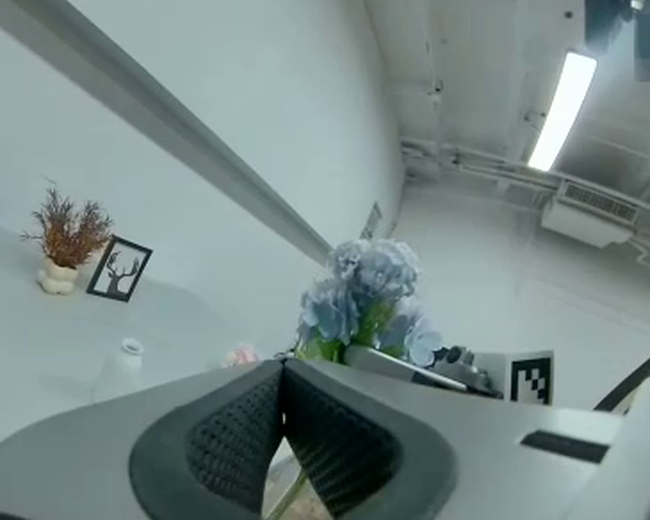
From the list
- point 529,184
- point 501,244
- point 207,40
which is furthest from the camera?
point 501,244

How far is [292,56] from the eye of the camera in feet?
3.827

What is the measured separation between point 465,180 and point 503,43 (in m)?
2.030

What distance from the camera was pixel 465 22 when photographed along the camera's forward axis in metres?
1.484

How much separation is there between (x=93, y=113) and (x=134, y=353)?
89.3 cm

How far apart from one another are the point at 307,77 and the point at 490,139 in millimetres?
2198

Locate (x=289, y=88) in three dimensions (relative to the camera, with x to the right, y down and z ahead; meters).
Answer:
(-0.165, -0.900, 1.233)

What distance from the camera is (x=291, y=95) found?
1.266 m

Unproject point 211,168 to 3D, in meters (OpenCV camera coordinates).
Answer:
(-0.554, -0.452, 1.192)

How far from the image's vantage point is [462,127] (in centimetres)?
251.7

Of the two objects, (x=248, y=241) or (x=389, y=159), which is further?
(x=389, y=159)

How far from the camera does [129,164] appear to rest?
841 mm

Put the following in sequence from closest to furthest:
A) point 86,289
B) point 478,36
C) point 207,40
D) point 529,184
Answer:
point 86,289
point 207,40
point 478,36
point 529,184

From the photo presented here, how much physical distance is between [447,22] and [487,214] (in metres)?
2.314

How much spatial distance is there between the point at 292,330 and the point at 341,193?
1378 millimetres

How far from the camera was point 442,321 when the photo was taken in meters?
3.029

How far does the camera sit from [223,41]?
0.828 m

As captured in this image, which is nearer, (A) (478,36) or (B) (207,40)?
(B) (207,40)

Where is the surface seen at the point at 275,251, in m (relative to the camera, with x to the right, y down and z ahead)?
(-0.354, -0.056, 1.890)

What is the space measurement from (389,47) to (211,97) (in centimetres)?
179.0

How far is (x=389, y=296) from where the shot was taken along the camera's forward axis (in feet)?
0.648

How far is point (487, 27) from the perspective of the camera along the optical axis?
1.452 meters

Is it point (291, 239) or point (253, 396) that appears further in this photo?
point (291, 239)
